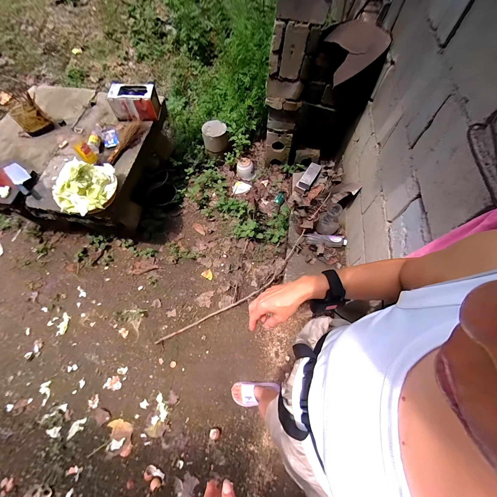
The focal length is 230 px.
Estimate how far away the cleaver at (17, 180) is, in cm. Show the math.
Opposite edges: (4, 166), (29, 193)
True size: about 19.8 cm
Apparent size = sqrt((29 - 4)^2 + (193 - 166)^2) = 37 px
Depth = focal length * true size / apparent size = 230 * 19.8 / 37 = 123.1 cm
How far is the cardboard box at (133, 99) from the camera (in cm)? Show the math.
Opposite edges: (108, 101), (159, 102)
True size: about 33.7 cm
Apparent size = sqrt((159 - 108)^2 + (102 - 101)^2) = 51 px
Depth = focal length * true size / apparent size = 230 * 33.7 / 51 = 152.0 cm
